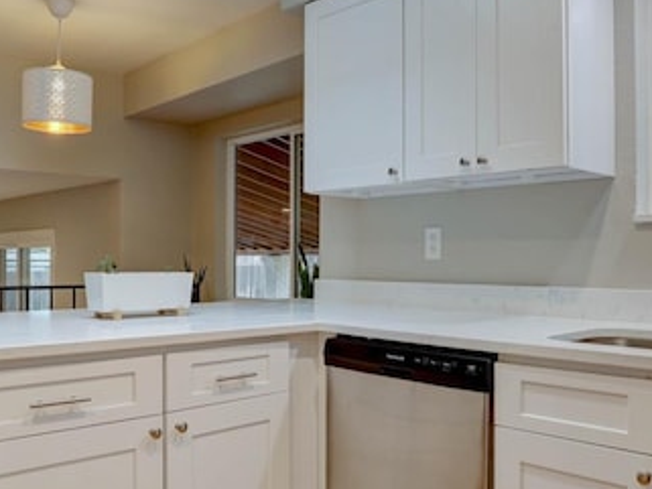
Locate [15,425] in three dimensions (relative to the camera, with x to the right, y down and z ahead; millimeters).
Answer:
(-679, 399, 1467)

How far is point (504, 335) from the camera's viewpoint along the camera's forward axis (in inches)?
63.5

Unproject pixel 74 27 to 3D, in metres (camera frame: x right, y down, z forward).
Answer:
(-1.26, -1.09, 3.45)

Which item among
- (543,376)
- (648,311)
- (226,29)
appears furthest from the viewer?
(226,29)

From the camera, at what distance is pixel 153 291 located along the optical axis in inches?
82.3

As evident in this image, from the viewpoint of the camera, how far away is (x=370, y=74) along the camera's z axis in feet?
7.54

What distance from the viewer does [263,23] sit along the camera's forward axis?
10.5ft

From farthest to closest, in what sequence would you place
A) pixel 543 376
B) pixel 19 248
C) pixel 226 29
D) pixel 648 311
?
pixel 19 248
pixel 226 29
pixel 648 311
pixel 543 376

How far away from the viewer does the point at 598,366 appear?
1.36m

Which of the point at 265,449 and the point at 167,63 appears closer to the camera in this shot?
the point at 265,449

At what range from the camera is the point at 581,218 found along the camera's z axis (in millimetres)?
2049

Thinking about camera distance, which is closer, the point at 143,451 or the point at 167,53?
the point at 143,451

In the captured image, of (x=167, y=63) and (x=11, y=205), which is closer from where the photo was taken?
(x=167, y=63)

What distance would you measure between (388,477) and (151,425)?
655mm

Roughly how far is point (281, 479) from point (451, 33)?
4.81 feet

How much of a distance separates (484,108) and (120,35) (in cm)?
231

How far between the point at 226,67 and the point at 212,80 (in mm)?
147

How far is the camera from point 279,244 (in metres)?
3.98

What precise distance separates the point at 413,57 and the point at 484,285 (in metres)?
0.81

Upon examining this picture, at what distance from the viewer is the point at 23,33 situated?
3.54 meters

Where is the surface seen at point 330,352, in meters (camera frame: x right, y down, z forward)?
(0.02, 0.33, 1.96)

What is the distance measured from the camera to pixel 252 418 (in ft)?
6.07

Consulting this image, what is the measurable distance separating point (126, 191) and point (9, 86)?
0.87 meters
